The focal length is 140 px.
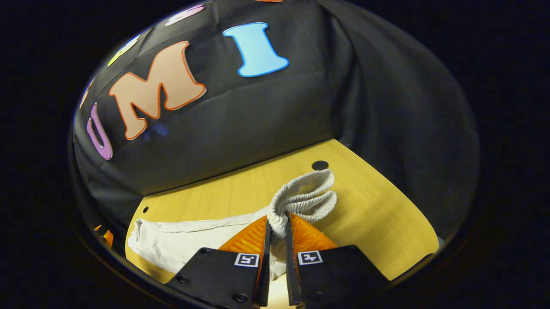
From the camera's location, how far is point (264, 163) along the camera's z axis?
1.579ft

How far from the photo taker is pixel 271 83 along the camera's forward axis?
13.90 inches

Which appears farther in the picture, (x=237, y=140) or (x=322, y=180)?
(x=237, y=140)

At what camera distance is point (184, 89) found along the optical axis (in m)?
0.28

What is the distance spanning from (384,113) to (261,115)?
1.665 feet

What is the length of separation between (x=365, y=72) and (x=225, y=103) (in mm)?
604

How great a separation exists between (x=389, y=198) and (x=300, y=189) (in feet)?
0.74

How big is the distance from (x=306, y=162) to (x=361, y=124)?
34.9cm

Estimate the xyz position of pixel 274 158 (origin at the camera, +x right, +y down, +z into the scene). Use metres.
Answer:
(-0.003, 0.003, 0.498)

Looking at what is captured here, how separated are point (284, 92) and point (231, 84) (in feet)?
0.53

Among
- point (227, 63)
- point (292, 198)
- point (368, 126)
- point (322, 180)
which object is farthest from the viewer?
point (368, 126)

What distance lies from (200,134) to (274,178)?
0.28 metres

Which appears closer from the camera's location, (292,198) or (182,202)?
(292,198)

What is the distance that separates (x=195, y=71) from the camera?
0.26 meters

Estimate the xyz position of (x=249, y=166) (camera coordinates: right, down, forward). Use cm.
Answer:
(-9.6, 3.6, 49.1)

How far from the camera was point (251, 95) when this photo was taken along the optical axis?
14.10 inches

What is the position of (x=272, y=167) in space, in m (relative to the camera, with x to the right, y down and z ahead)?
(-0.011, 0.035, 0.449)

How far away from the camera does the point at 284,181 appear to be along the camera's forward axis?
0.37m

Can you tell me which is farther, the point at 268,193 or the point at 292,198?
the point at 268,193

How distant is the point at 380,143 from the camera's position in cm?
47.4

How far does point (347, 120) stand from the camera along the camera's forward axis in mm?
525

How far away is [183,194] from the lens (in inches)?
16.83

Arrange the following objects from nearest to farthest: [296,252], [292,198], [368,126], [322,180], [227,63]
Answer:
[296,252] < [292,198] < [322,180] < [227,63] < [368,126]
